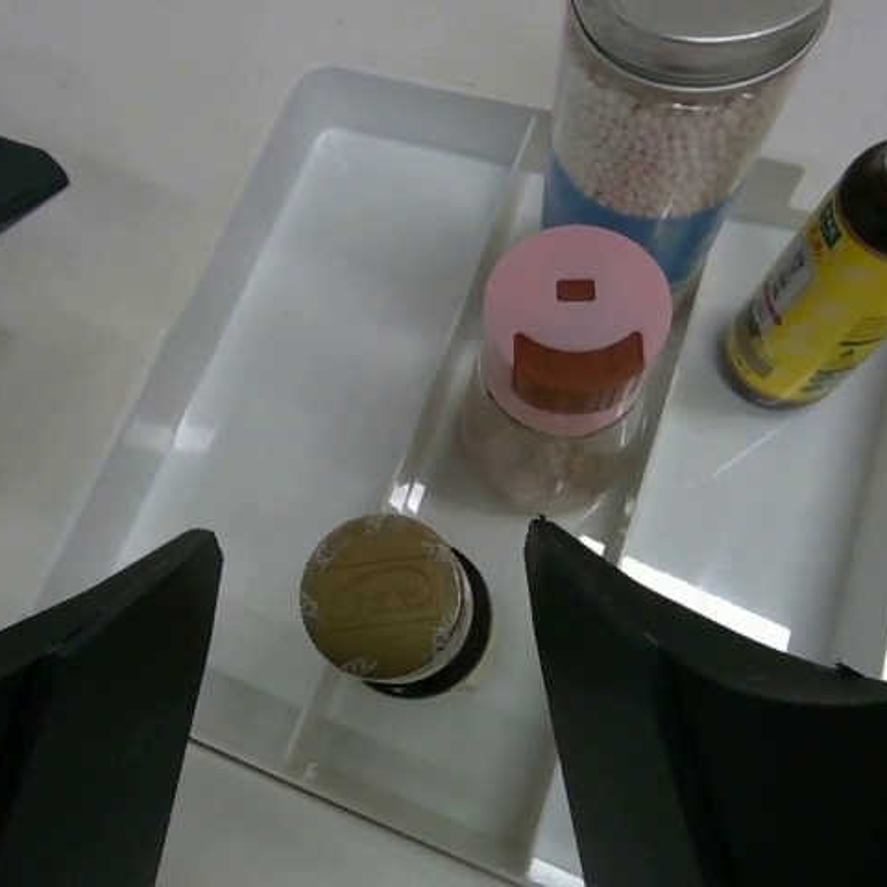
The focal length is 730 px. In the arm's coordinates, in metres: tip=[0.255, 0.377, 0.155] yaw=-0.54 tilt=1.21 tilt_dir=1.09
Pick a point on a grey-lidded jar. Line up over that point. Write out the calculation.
Grey-lidded jar: at (673, 87)
Where the gripper would land: (434, 615)
Gap right in the image ≈ 0.071 m
Gap up in the image ≈ 0.098 m
Image right, in the arm's axes = (cos(yaw), sin(yaw)) = (cos(-0.54), sin(-0.54)) = (0.858, -0.514)
Image up, in the arm's axes = (-sin(yaw), cos(yaw)) = (0.514, 0.858)
Move = gap right × image right + gap up × image up = 0.071 × (0.858, -0.514) + 0.098 × (0.514, 0.858) = (0.111, 0.048) m
Goal = tip + move = (0.255, 0.377) + (0.111, 0.048) = (0.366, 0.425) m
Length of the move = √(0.111² + 0.048²) = 0.121 m
Lined up already (within 0.02 m)? 0.121 ≥ 0.02, so no
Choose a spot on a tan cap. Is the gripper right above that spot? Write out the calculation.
Tan cap: at (385, 590)
Where the gripper would land: (434, 615)
Gap right in the image ≈ 0.008 m, ignoring height (the point only appears left of the landing spot because of the viewpoint)
Gap up in the image ≈ -0.014 m, ignoring height (the point only appears above the landing spot because of the viewpoint)
Image right, in the arm's axes = (cos(yaw), sin(yaw)) = (cos(-0.54), sin(-0.54)) = (0.858, -0.514)
Image up, in the arm's axes = (-sin(yaw), cos(yaw)) = (0.514, 0.858)
Move = gap right × image right + gap up × image up = 0.008 × (0.858, -0.514) + (-0.014) × (0.514, 0.858) = (0.000, -0.016) m
Goal = tip + move = (0.255, 0.377) + (0.000, -0.016) = (0.255, 0.361) m
Length of the move = √(0.000² + (-0.016)²) = 0.016 m
Lined up (within 0.02 m)? 0.016 < 0.02, so yes
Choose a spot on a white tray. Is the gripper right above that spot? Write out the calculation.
White tray: at (294, 407)
Where the gripper would land: (434, 615)
Gap right in the image ≈ -0.055 m
Gap up in the image ≈ 0.085 m
Image right, in the arm's axes = (cos(yaw), sin(yaw)) = (cos(-0.54), sin(-0.54)) = (0.858, -0.514)
Image up, in the arm's axes = (-sin(yaw), cos(yaw)) = (0.514, 0.858)
Move = gap right × image right + gap up × image up = -0.055 × (0.858, -0.514) + 0.085 × (0.514, 0.858) = (-0.003, 0.101) m
Goal = tip + move = (0.255, 0.377) + (-0.003, 0.101) = (0.252, 0.478) m
Length of the move = √((-0.003)² + 0.101²) = 0.101 m
Lined up (within 0.02 m)? 0.101 ≥ 0.02, so no
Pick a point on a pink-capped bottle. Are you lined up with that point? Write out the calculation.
Pink-capped bottle: at (579, 300)
Where the gripper would land: (434, 615)
Gap right in the image ≈ 0.049 m
Gap up in the image ≈ 0.063 m
Image right, in the arm's axes = (cos(yaw), sin(yaw)) = (cos(-0.54), sin(-0.54)) = (0.858, -0.514)
Image up, in the arm's axes = (-sin(yaw), cos(yaw)) = (0.514, 0.858)
Move = gap right × image right + gap up × image up = 0.049 × (0.858, -0.514) + 0.063 × (0.514, 0.858) = (0.074, 0.029) m
Goal = tip + move = (0.255, 0.377) + (0.074, 0.029) = (0.329, 0.406) m
Length of the move = √(0.074² + 0.029²) = 0.079 m
Lined up (within 0.02 m)? 0.079 ≥ 0.02, so no
